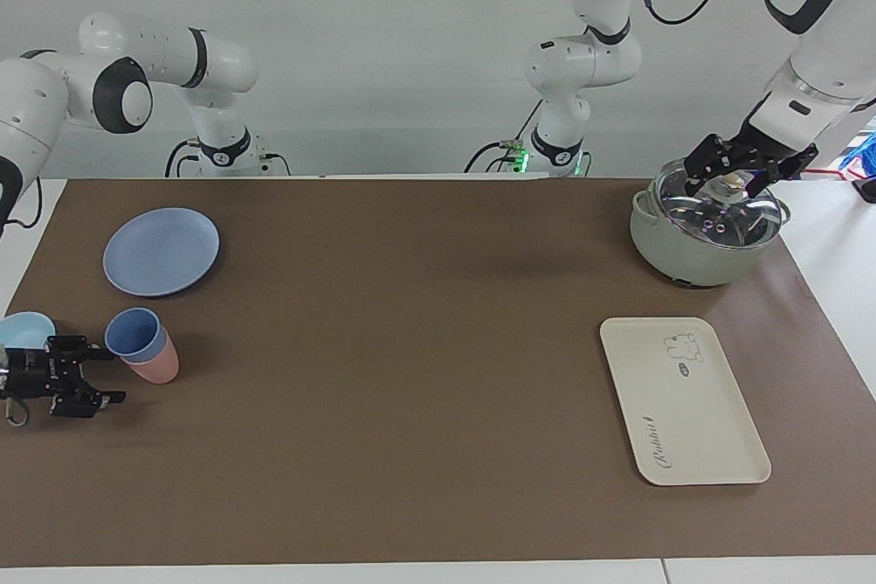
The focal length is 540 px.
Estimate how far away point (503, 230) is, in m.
1.17
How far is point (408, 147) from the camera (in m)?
1.97
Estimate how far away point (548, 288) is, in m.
1.08
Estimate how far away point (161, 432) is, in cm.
89.2
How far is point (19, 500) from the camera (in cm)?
82.5
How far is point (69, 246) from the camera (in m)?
1.11
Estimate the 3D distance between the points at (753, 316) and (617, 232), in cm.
30.1
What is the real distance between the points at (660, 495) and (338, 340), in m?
0.59
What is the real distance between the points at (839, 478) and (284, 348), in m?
0.96
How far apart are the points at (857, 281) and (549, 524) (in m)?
0.86
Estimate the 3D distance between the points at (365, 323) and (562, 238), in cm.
46.6
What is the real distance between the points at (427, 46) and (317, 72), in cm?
35.4
